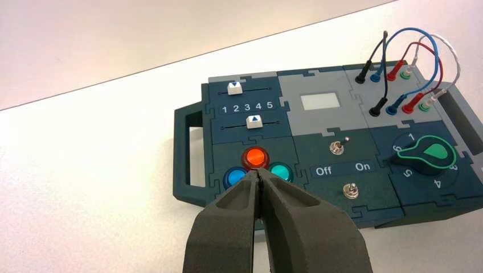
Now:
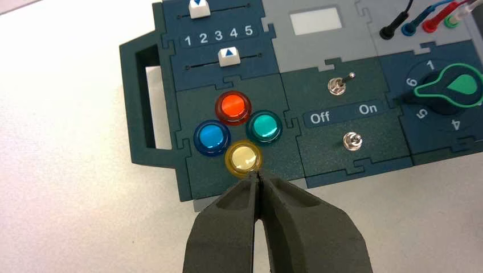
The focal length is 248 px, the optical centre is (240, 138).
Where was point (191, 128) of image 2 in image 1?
[222, 172]
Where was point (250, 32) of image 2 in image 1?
[270, 106]
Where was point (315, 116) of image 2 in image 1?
[319, 169]
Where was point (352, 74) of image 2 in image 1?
[347, 138]
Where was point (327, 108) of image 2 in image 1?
[329, 164]
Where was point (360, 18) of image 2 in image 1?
[354, 100]
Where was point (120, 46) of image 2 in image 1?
[175, 110]
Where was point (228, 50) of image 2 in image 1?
[254, 117]
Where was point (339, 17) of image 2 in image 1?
[338, 99]
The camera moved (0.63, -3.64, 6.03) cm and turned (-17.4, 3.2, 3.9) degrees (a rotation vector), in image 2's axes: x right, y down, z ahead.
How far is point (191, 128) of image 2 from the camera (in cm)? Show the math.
Same point in image 1: (222, 172)
Lens distortion: small
With the camera's turn undone = (222, 172) rotated by (17.4, -3.2, -3.9) degrees = (208, 98)
Disparity in y = 98 - 128 = -30 px
Pixels from centre = 98 - 138 = -40 px
Depth = (focal length · move down - pixels from centre · move ahead) / disparity = (248 · (-3.64) - (-40) · 6.03) / (-30) = (-902.72 - (-241.2)) / (-30) = -661.52 / (-30) = 22.1 cm
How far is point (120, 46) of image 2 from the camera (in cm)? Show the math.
Same point in image 1: (175, 110)
Lens distortion: small
With the camera's turn undone = (175, 110) rotated by (17.4, -3.2, -3.9) degrees = (149, 33)
Disparity in x = 149 - 120 = 29 px
Pixels from centre = 149 - 240 = -91 px
Depth = (focal length · move right - pixels from centre · move ahead) / disparity = (248 · 0.63 - (-91) · 6.03) / 29 = (156.24 - (-548.73)) / 29 = 704.97 / 29 = 24.3 cm
